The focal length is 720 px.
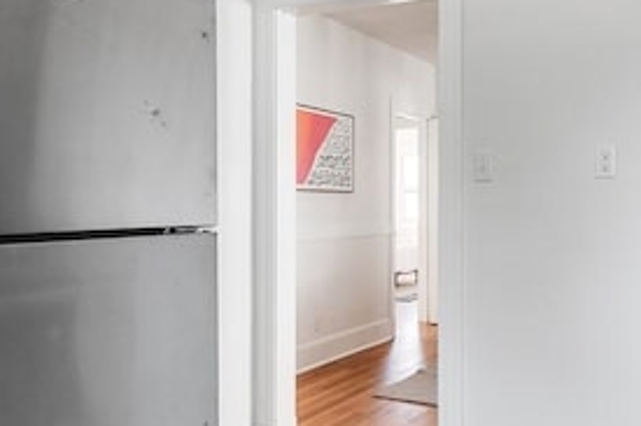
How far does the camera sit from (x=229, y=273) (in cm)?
303

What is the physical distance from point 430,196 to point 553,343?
447 centimetres

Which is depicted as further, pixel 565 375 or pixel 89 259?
pixel 565 375

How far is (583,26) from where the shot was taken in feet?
7.58

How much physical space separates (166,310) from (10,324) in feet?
1.06

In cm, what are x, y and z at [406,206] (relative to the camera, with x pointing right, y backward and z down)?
(103, -830, -8)

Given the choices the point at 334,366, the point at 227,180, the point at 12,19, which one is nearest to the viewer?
the point at 12,19

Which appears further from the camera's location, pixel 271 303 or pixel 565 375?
pixel 271 303

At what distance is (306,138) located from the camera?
4949mm

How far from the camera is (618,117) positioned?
224 centimetres

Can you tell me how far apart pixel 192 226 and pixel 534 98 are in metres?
1.37

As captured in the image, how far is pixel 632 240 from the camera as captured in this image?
2228 millimetres

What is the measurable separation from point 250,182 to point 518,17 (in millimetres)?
1322

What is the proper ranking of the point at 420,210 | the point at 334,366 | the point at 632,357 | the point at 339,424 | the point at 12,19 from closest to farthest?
the point at 12,19 < the point at 632,357 < the point at 339,424 < the point at 334,366 < the point at 420,210

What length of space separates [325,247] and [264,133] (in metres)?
2.21

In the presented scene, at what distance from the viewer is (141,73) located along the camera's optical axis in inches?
56.9

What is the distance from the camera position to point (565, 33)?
7.70 ft

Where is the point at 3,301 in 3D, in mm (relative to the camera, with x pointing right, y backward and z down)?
(-490, -1225, 139)

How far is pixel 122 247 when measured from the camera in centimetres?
141

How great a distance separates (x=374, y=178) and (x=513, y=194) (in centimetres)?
333

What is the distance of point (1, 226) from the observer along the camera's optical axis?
1.23 metres

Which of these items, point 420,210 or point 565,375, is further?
point 420,210

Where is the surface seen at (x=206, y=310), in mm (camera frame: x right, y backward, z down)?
(-233, -1584, 208)
